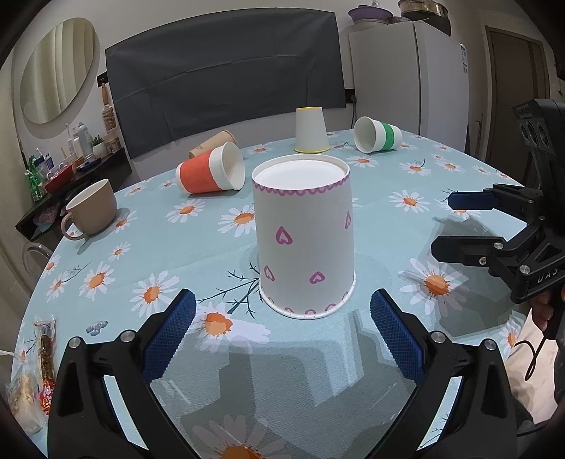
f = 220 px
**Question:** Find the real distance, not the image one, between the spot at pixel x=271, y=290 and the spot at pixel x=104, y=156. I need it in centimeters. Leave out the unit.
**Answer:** 103.7

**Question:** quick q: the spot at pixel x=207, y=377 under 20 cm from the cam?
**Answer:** Yes

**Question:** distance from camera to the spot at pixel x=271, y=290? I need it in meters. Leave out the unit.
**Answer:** 0.142

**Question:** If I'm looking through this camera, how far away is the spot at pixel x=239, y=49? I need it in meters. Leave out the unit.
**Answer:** 0.721

